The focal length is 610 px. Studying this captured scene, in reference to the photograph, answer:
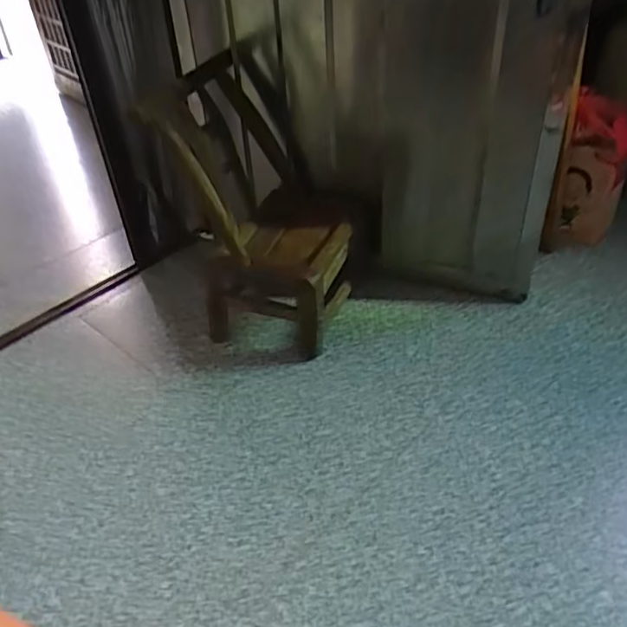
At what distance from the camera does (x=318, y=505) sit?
3.192ft

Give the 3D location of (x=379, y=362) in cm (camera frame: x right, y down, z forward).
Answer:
(13.2, 9.8, 121.7)

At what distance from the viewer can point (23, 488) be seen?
100.5 cm

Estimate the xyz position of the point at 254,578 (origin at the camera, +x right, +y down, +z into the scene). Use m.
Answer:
(-0.086, 0.385, 0.885)

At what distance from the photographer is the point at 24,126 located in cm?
184.9

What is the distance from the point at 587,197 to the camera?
1.55m

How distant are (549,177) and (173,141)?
828mm

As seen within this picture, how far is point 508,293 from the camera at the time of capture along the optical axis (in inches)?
53.78

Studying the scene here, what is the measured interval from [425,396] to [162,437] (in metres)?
0.49

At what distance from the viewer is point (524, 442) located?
1070 mm

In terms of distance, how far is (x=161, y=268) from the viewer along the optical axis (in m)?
1.32

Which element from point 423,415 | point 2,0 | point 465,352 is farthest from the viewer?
point 2,0

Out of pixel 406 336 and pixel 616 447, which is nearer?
pixel 616 447

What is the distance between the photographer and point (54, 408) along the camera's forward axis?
1127 mm

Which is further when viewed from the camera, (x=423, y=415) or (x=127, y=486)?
(x=423, y=415)

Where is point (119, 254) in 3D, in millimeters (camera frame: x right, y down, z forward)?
(-475, -145, 1492)

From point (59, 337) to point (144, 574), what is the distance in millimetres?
572

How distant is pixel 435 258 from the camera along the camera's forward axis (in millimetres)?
1414

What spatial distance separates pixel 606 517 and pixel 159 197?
39.28 inches

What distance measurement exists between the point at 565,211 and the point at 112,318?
1.15 metres

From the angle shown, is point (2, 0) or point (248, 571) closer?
point (248, 571)

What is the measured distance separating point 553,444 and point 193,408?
2.114 ft

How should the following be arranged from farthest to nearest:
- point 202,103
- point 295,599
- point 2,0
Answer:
point 2,0 → point 202,103 → point 295,599
